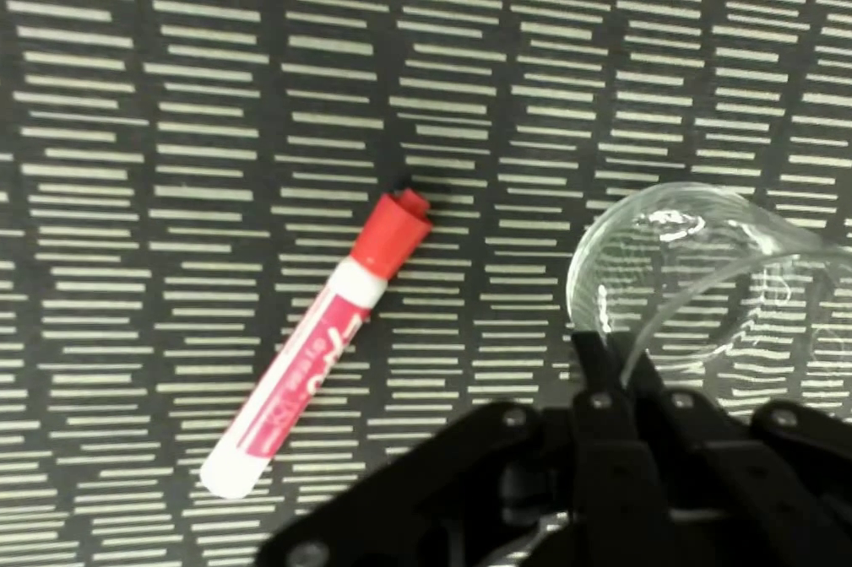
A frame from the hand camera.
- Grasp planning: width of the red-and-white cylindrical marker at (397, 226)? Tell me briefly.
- 1.6 cm, roughly.
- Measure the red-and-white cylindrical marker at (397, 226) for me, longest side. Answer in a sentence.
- It comes to about 12.1 cm.
